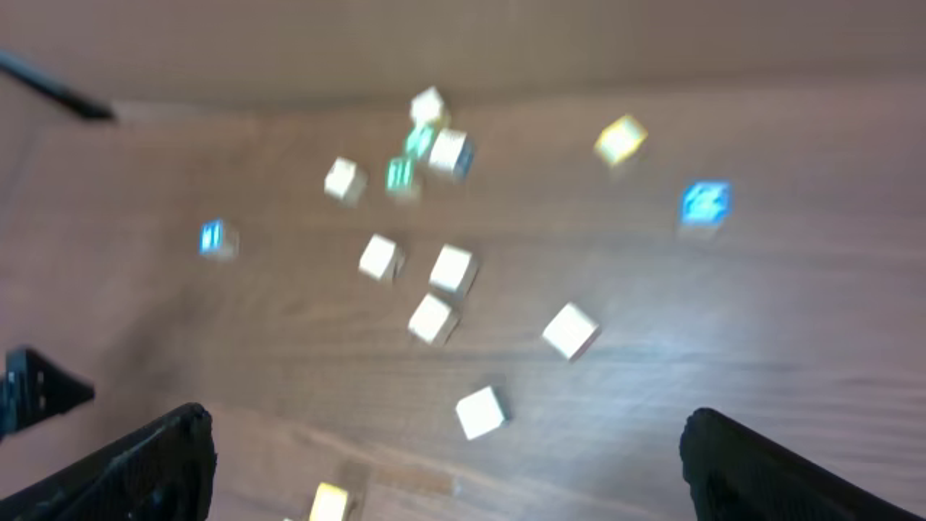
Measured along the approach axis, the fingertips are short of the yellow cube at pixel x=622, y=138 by 35.4 cm.
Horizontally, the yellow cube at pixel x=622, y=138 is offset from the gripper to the right.
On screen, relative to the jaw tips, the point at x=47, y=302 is higher.
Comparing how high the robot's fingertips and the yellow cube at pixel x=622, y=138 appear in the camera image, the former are lower.
